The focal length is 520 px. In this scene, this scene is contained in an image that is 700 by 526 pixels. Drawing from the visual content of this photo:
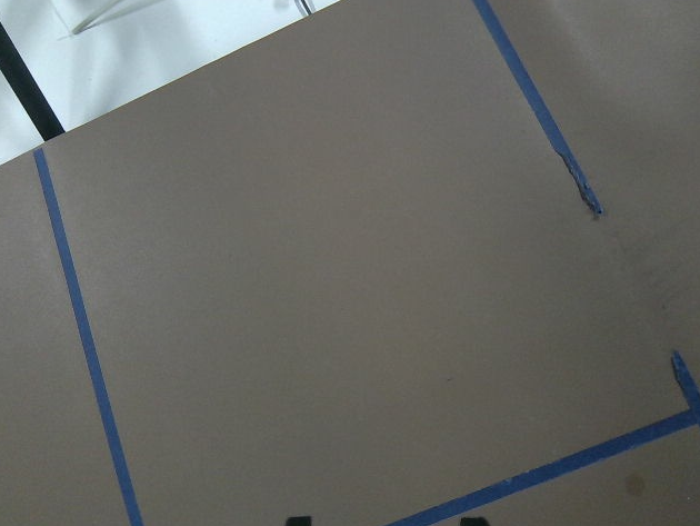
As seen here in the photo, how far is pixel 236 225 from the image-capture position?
1.378 feet

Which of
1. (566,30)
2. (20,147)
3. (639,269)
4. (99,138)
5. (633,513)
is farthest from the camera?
(20,147)

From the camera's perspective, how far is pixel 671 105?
1.235 feet

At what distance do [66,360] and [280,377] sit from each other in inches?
7.25

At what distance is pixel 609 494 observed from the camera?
13.19 inches

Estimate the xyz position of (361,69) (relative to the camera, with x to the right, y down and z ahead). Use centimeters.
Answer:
(1.0, -15.9, 42.7)

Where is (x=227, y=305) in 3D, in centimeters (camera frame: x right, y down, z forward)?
(-9.7, 3.3, 40.8)

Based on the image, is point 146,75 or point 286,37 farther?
point 146,75

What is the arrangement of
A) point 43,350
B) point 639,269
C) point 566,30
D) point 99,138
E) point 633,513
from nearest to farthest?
point 633,513 → point 639,269 → point 566,30 → point 43,350 → point 99,138

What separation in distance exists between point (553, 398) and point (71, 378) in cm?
37.2

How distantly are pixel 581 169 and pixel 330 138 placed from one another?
0.632 feet

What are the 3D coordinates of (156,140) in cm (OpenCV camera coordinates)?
(-16.8, -10.6, 44.9)

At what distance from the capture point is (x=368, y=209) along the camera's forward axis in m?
0.403

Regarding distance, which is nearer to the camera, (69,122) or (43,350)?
(43,350)

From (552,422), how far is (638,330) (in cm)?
8.5

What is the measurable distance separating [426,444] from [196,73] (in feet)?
1.183

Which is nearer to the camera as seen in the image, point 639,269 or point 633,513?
point 633,513

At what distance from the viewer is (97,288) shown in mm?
432

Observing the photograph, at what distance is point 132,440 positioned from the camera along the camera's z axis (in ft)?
1.314

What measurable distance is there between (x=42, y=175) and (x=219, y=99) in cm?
17.5

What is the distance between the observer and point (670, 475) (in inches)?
13.02

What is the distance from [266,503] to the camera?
0.374 m

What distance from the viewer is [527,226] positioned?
14.88 inches
